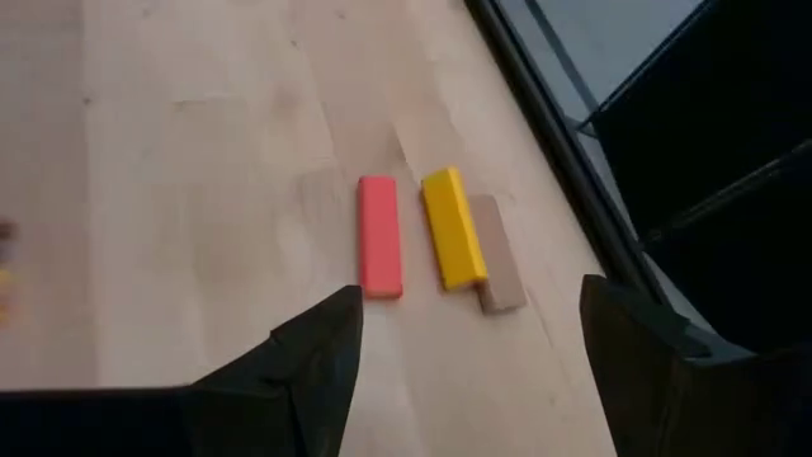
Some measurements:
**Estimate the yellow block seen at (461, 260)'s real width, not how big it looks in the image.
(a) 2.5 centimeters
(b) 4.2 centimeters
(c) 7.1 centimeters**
(a)

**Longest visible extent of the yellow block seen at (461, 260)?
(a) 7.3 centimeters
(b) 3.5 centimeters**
(a)

